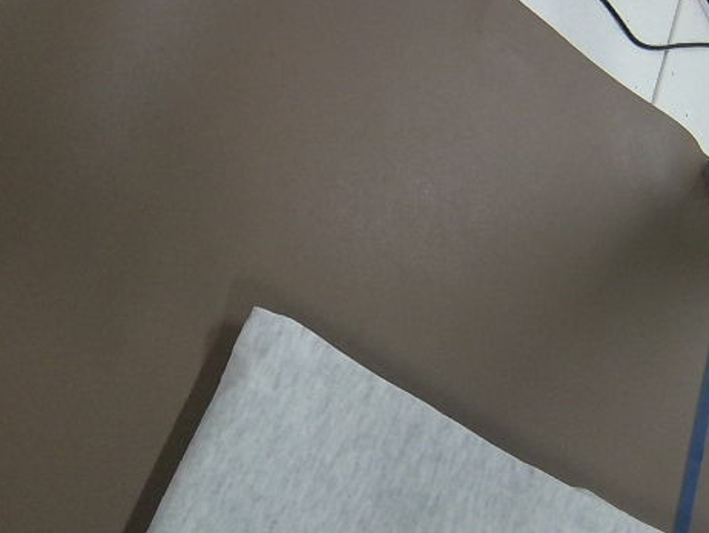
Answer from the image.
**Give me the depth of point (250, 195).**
Its depth is about 27.3 centimeters.

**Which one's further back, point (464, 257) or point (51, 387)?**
Point (464, 257) is deeper.

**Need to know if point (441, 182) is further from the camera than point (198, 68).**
Yes.

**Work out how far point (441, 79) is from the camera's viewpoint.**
The camera is 33.0 centimeters from point (441, 79).

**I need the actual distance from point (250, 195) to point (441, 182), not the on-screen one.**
roughly 9.1 centimeters

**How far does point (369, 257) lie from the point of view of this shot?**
Roughly 29.3 centimeters from the viewpoint.

